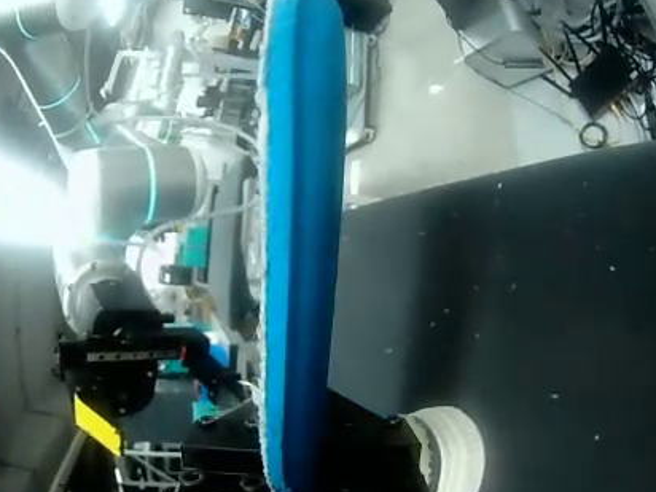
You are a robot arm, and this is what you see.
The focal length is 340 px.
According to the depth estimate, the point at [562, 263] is 16.0 cm from the camera.
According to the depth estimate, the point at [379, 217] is 34.8 cm from the camera.
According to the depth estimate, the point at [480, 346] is 20.9 cm from the camera.
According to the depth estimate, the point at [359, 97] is 178.6 cm from the camera.
